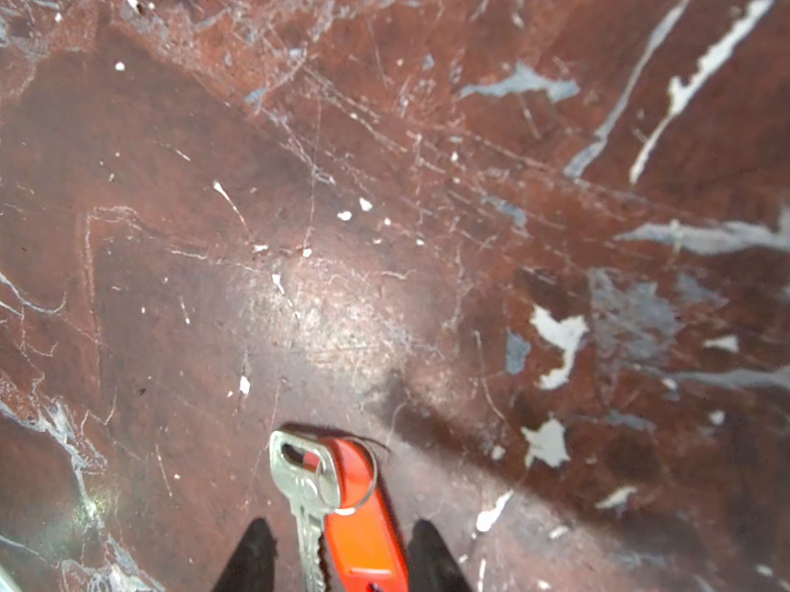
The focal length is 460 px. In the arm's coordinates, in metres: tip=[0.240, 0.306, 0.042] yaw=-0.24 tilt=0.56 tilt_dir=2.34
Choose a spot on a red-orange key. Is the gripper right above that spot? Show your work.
Red-orange key: at (363, 536)
Where the gripper would land: (387, 458)
Error right in the picture ~ -0.006 m
Error up in the picture ~ -0.023 m
Picture right, in the arm's axes = (cos(yaw), sin(yaw)) = (cos(-0.24), sin(-0.24)) = (0.971, -0.238)
Picture up, in the arm's axes = (-sin(yaw), cos(yaw)) = (0.238, 0.971)
Move = error right * picture right + error up * picture up = -0.006 * (0.971, -0.238) + (-0.023) * (0.238, 0.971) = (-0.011, -0.021) m
Target = tip + move = (0.240, 0.306) + (-0.011, -0.021) = (0.229, 0.285) m
Length of the move = sqrt((-0.011)**2 + (-0.021)**2) = 0.024 m
Lined up (within 0.02 m)? 0.024 >= 0.02, so no
